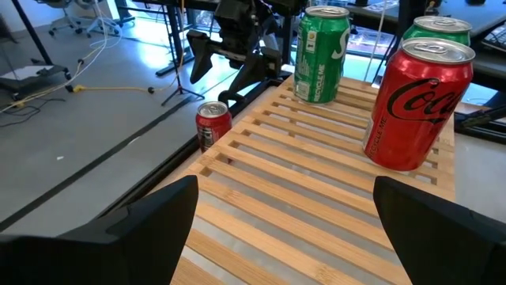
object length the red Zero can at (425, 82): 4.9 in
d(the green can at (324, 28), the red Zero can at (425, 82)): 5.9 in
